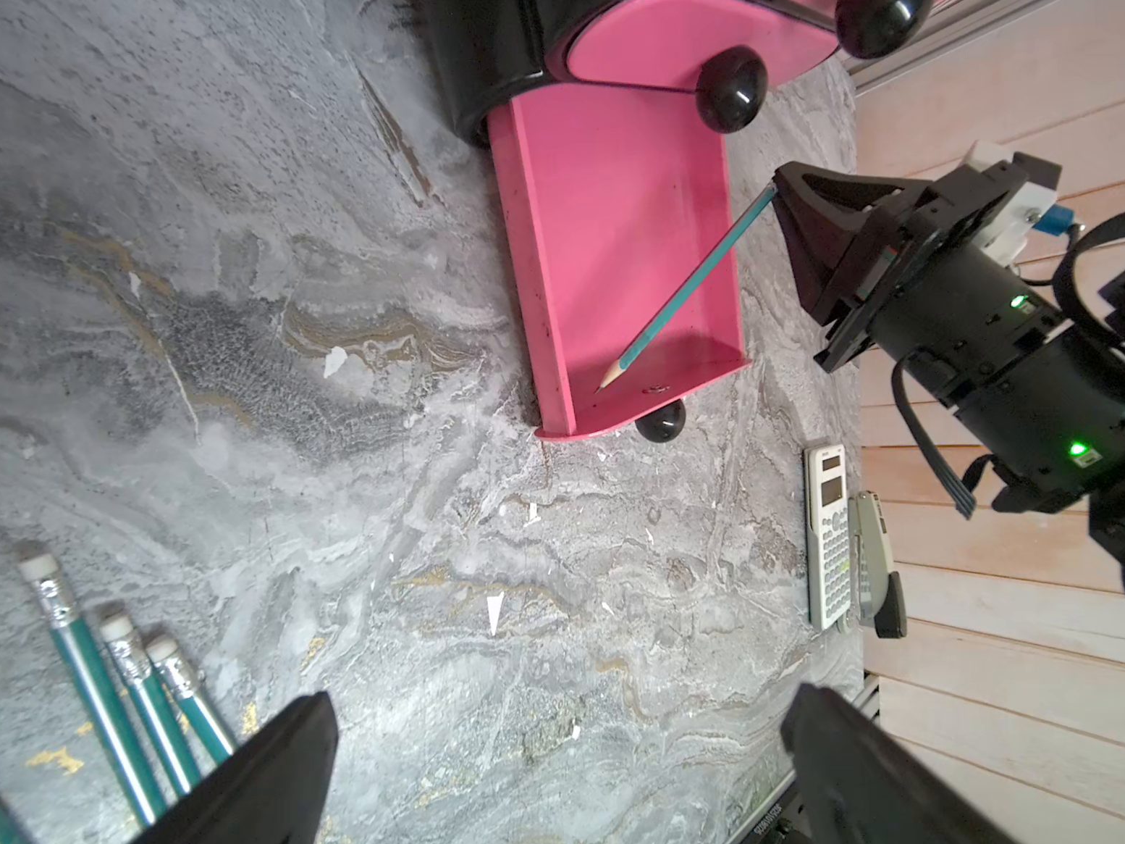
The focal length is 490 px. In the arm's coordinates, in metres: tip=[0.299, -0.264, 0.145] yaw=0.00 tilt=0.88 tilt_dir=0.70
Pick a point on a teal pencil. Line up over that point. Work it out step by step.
Teal pencil: at (685, 287)
Spot straight below the gripper: (340, 584)
Gap right in the picture ≈ 0.152 m
Gap up in the picture ≈ 0.129 m
Picture right, in the arm's axes = (cos(yaw), sin(yaw)) = (cos(0.00), sin(0.00)) = (1.000, 0.000)
Picture up, in the arm's axes = (-sin(yaw), cos(yaw)) = (0.000, 1.000)
Move = gap right × picture right + gap up × picture up = 0.152 × (1.000, 0.000) + 0.129 × (0.000, 1.000) = (0.152, 0.129) m
Goal = tip + move = (0.299, -0.264) + (0.152, 0.129) = (0.451, -0.135) m
Distance to move = √(0.152² + 0.129²) = 0.199 m
Lined up before the move (within 0.02 m)? 0.199 ≥ 0.02, so no
